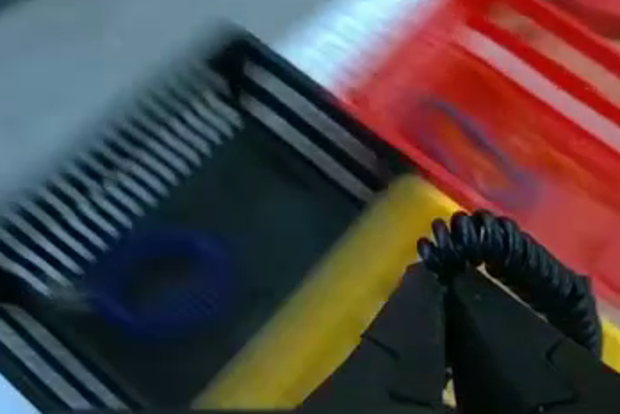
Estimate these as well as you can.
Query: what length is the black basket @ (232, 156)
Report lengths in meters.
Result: I'd guess 0.154 meters.
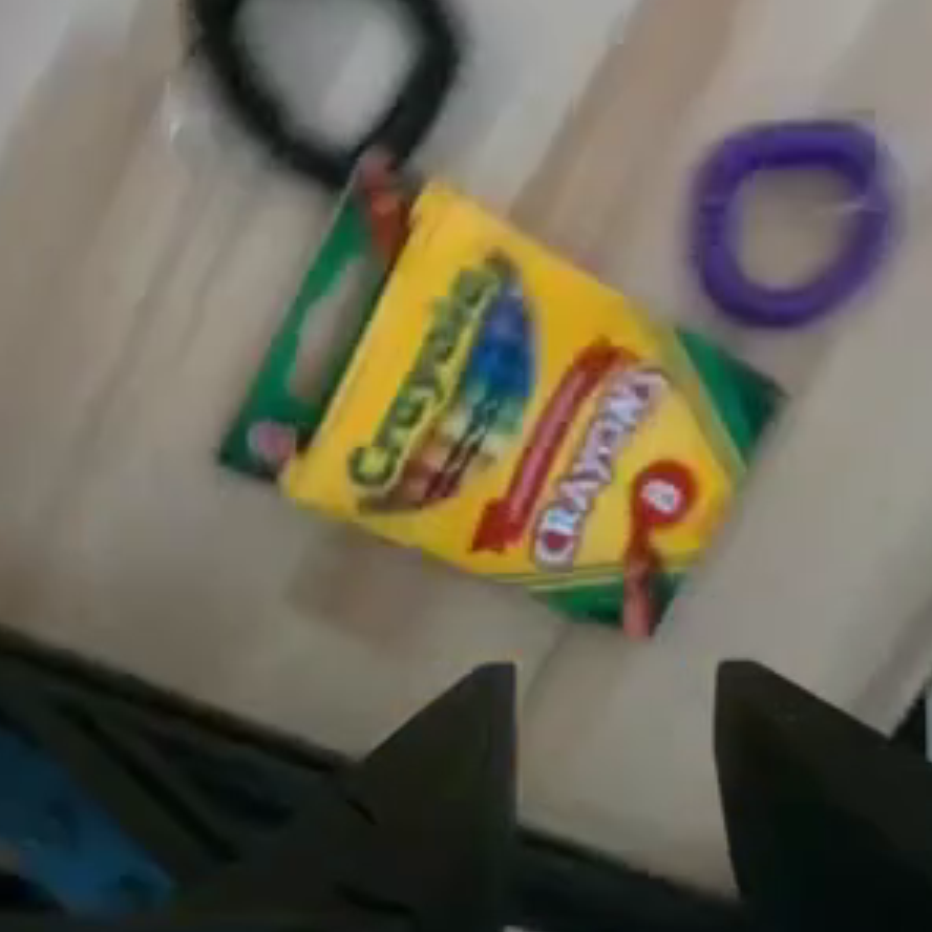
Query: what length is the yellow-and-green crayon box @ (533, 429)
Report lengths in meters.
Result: I'd guess 0.111 meters.
